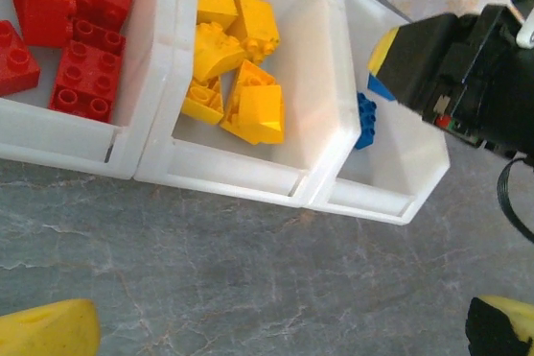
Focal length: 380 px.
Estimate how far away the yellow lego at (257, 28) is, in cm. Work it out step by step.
True size: about 4.8 cm
Opposite edges: (235, 1), (275, 50)
Apparent size = sqrt((275 - 235)^2 + (50 - 1)^2) = 63 px
Distance from the camera = focal length * true size / apparent size = 380 * 4.8 / 63 = 29.0 cm
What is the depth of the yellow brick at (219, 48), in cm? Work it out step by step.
True size: about 3.7 cm
Opposite edges: (219, 24), (219, 75)
Apparent size = 75 - 24 = 51 px
Distance from the camera = focal length * true size / apparent size = 380 * 3.7 / 51 = 27.6 cm
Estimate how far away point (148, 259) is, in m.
0.227
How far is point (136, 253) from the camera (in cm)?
22.4
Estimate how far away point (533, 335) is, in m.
0.070
